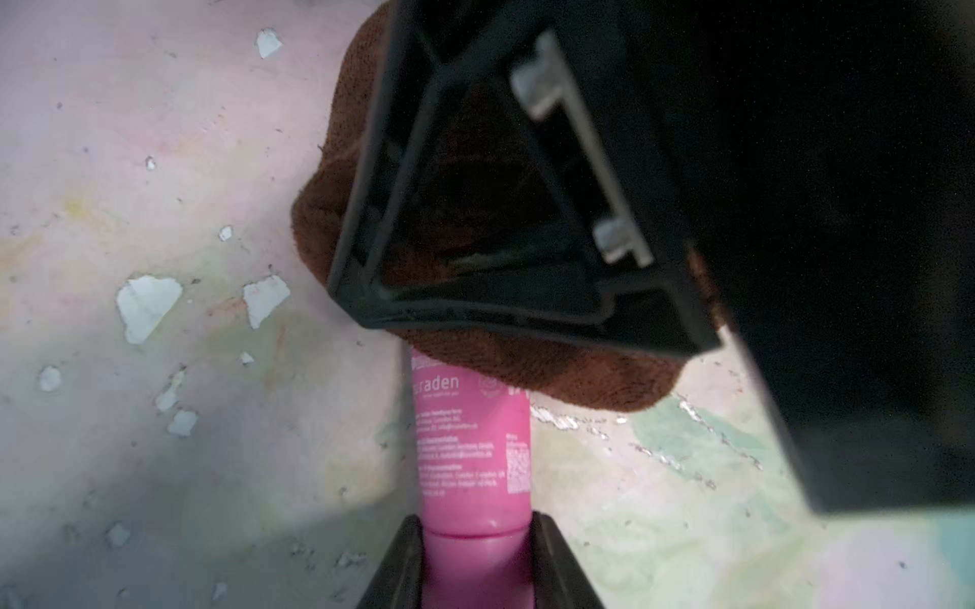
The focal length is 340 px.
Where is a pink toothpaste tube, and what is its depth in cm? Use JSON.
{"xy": [472, 413], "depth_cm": 8.6}
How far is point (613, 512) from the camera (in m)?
0.105
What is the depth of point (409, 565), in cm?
7.6
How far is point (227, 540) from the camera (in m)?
0.094
